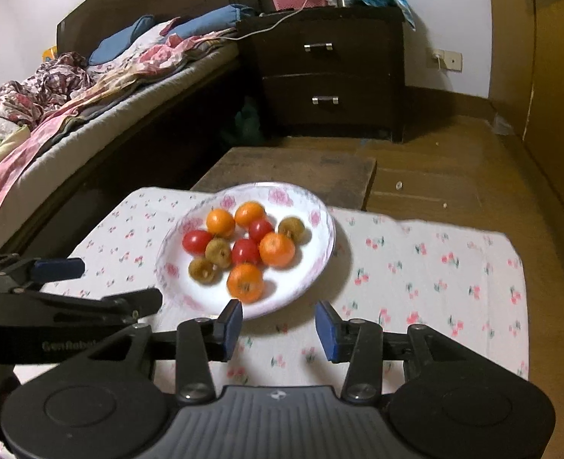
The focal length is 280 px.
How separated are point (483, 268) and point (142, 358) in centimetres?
29.0

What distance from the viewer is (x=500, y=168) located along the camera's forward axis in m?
0.763

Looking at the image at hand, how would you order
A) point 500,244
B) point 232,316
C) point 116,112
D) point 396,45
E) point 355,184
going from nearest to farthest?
point 232,316
point 500,244
point 355,184
point 116,112
point 396,45

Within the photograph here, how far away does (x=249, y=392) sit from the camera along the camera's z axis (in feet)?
0.180

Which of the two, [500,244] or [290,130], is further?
[290,130]

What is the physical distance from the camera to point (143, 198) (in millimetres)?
442

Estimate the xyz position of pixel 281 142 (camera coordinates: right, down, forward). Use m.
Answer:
(-0.003, -0.339, 1.067)

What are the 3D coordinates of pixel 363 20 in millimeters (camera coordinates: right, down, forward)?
(254, -654, 682)

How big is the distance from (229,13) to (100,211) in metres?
0.842

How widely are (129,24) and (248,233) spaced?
1528 millimetres

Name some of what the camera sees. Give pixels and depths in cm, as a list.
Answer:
- plate [325,220]: 27.9 cm
- orange [246,283]: 24.0 cm

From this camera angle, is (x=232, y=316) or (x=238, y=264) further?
(x=238, y=264)

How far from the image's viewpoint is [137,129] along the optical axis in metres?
0.534

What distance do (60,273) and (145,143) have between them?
0.477 metres

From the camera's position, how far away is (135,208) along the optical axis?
0.421 metres

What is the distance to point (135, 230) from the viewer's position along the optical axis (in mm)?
380

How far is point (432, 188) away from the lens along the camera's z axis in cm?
74.3

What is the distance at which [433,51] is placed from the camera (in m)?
0.938
